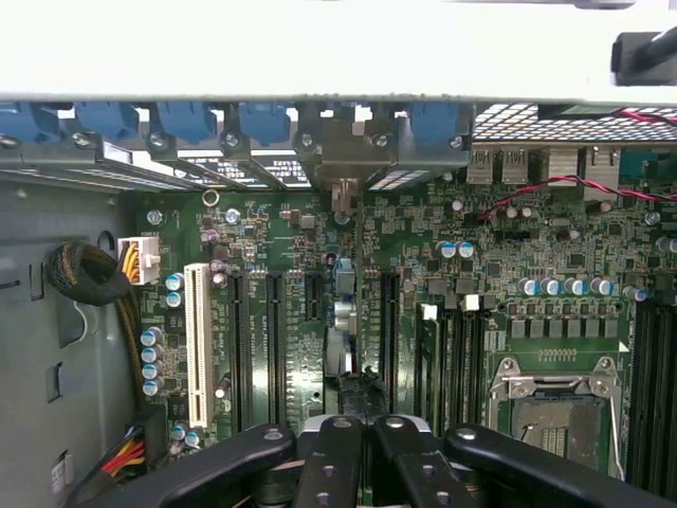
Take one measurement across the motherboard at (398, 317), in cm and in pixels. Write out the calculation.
Real size: about 27.5 cm
Edges: (142, 306), (637, 328)
Size in the image = sqrt((637 - 142)^2 + (328 - 306)^2) = 495 px
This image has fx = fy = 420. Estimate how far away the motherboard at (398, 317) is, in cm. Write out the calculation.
Distance = focal length * real size / size in the image = 420 * 27.5 / 495 = 23.3 cm
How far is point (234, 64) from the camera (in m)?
0.073
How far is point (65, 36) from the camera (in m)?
0.071
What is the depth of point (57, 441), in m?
0.170
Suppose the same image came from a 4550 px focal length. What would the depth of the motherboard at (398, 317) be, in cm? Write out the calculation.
Distance = focal length * real size / size in the image = 4550 * 27.5 / 495 = 252.8 cm
